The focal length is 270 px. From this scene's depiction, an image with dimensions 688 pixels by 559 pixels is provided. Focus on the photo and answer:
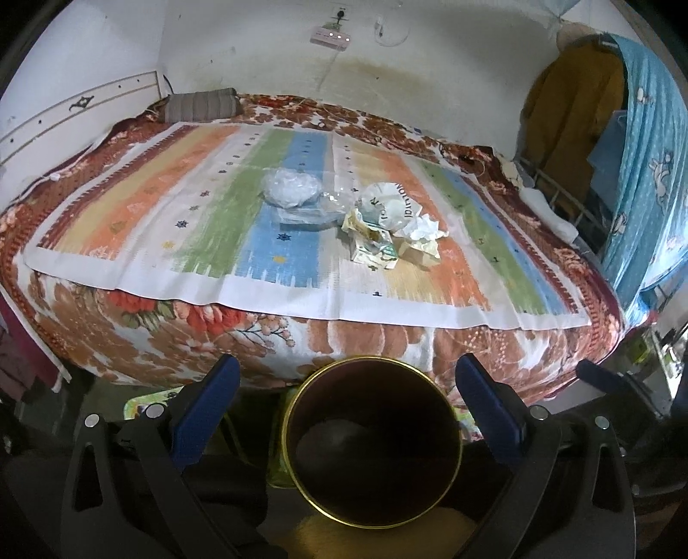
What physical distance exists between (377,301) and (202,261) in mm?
262

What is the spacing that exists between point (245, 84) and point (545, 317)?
5.138 feet

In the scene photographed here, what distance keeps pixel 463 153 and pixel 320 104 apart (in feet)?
2.534

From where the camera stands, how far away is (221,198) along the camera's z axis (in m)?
0.467

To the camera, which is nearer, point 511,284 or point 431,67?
point 511,284

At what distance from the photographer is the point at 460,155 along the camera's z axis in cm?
114.4

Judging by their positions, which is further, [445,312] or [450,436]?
[445,312]

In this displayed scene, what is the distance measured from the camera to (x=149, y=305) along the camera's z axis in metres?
0.289

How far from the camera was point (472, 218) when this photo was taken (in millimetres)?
692

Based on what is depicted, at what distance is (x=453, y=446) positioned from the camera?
303mm

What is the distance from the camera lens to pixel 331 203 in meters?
0.542

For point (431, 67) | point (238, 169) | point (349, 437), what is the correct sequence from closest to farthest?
1. point (349, 437)
2. point (238, 169)
3. point (431, 67)

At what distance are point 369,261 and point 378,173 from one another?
442 mm

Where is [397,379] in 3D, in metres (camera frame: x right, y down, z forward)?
(0.077, 0.148, 0.389)

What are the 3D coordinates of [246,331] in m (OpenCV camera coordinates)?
(-0.134, 0.062, 0.326)

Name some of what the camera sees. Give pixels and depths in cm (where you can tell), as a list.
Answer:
- flattened carton [371,252]: 40.4 cm
- clear plastic bag [291,188]
- bed [386,339]: 36.4 cm
- blue curtain [644,172]
- striped cloth [171,207]: 40.8 cm
- white paper cup lid [388,206]: 48.3 cm

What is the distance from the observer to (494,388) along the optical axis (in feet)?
0.267

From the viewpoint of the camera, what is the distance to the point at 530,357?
1.380 ft
